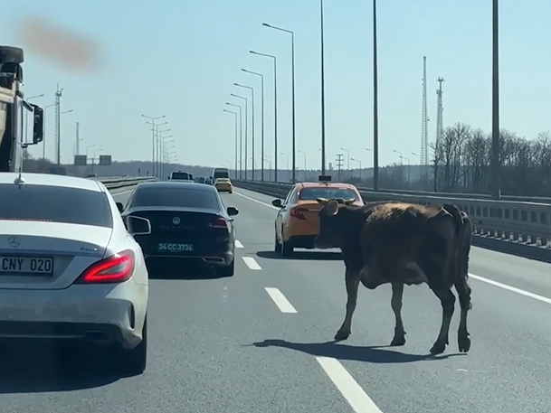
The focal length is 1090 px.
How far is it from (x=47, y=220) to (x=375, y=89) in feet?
124

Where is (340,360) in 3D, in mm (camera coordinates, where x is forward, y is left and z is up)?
(9167, -548, -1295)

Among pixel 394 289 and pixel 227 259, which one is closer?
pixel 394 289

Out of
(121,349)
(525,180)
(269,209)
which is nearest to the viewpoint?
(121,349)

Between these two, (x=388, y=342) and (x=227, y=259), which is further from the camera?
(x=227, y=259)

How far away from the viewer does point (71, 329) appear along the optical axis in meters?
7.68

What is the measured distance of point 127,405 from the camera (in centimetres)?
730

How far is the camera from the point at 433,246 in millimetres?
9679

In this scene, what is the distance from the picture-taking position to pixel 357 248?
10223mm

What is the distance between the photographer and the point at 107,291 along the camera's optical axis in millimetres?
7788

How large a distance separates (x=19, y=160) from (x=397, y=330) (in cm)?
1117

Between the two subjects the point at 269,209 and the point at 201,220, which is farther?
the point at 269,209

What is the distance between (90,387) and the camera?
7937mm

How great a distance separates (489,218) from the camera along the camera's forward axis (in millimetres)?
27981

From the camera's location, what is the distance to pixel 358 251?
33.5 feet

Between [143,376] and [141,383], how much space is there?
0.29 meters

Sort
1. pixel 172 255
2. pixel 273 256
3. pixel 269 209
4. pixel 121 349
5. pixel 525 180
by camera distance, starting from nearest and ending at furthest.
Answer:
pixel 121 349 → pixel 172 255 → pixel 273 256 → pixel 269 209 → pixel 525 180

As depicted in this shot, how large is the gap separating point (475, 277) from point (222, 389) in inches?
403

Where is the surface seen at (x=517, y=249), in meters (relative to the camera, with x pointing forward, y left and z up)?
(24.37, -5.43, -0.98)

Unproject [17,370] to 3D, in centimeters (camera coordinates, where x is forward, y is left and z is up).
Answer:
(848, 199, -126)

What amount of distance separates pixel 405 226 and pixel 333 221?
0.95m

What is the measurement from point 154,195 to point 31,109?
5079mm

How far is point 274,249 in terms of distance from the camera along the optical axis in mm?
23168
